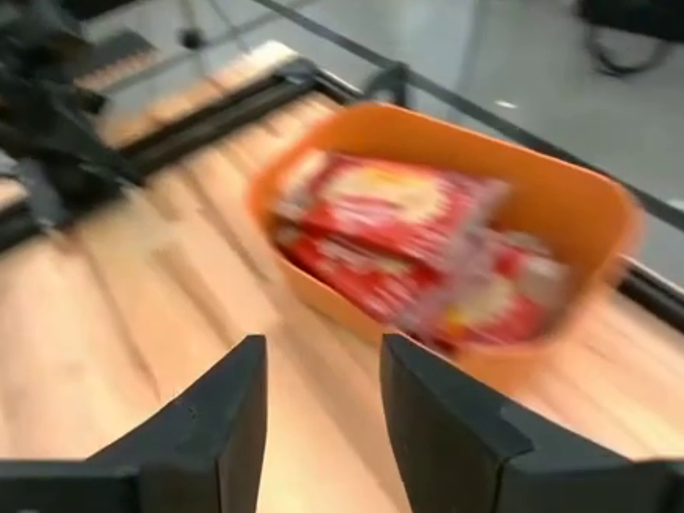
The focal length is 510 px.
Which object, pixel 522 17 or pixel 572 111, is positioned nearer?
pixel 572 111

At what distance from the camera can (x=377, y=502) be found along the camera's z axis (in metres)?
0.377

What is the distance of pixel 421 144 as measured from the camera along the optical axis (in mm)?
479

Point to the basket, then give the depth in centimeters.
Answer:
(566, 201), 41.9 centimeters

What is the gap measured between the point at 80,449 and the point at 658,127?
221.2 centimetres

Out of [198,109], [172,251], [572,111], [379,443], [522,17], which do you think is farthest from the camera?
[522,17]

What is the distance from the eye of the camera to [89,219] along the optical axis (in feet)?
2.033

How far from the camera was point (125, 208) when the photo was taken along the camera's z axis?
0.627m

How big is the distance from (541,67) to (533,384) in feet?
7.408

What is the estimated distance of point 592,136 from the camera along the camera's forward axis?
200.3cm

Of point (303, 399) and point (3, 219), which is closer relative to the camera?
point (303, 399)

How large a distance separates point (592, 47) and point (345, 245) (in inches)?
96.64

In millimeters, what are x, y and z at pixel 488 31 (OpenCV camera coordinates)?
(716, -1111, 2614)

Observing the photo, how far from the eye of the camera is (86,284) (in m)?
0.543

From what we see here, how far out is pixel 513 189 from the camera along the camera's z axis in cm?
44.1

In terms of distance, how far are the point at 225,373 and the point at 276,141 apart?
639 millimetres

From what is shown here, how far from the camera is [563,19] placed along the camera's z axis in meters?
2.607

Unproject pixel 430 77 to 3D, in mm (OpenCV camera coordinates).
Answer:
(397, -817, 2382)
